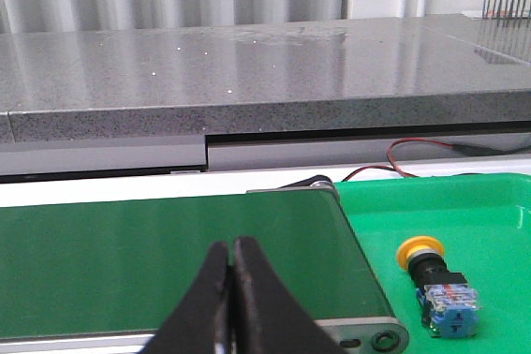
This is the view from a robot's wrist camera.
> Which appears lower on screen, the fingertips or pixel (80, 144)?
the fingertips
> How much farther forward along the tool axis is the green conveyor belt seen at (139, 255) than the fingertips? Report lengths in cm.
17.6cm
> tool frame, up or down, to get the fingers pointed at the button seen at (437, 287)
down
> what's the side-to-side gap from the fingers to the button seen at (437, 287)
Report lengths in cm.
14.4cm to the right
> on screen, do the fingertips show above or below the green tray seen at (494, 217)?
below
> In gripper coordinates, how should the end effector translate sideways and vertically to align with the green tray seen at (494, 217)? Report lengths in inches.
10.1in to the right, 6.0in down
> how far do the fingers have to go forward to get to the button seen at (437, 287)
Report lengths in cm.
17.8cm
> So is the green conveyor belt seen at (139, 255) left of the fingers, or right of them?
left
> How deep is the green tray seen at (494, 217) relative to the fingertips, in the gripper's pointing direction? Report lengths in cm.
31.0cm
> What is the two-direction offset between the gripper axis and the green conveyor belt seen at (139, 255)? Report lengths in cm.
6.6cm to the left, 11.0cm down
